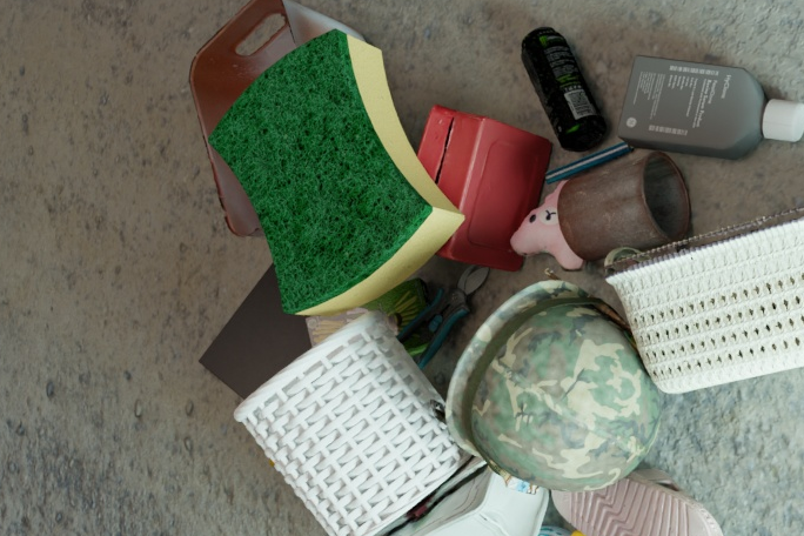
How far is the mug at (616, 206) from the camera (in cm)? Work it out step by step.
Edges: (558, 223), (688, 190)
Real size across the line of sight ≈ 13.4 cm
Size in the image = sqrt((688 - 558)^2 + (223 - 190)^2) = 134 px
Focal length ≈ 1080 px
Distance = focal length * real size / size in the image = 1080 * 13.4 / 134 = 108.0 cm
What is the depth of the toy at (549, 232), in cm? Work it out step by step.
Edges: (563, 182), (563, 269)
Real size across the line of sight ≈ 9.1 cm
Size in the image = 269 - 182 = 87 px
Distance = focal length * real size / size in the image = 1080 * 9.1 / 87 = 113.0 cm
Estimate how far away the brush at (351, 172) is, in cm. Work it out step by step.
Edges: (273, 63), (387, 292)
Real size across the line of sight ≈ 26.4 cm
Size in the image = sqrt((387 - 273)^2 + (292 - 63)^2) = 256 px
Distance = focal length * real size / size in the image = 1080 * 26.4 / 256 = 111.4 cm
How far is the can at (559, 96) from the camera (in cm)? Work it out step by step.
Edges: (535, 28), (591, 150)
Real size across the line of sight ≈ 14.2 cm
Size in the image = sqrt((591 - 535)^2 + (150 - 28)^2) = 134 px
Distance = focal length * real size / size in the image = 1080 * 14.2 / 134 = 114.4 cm
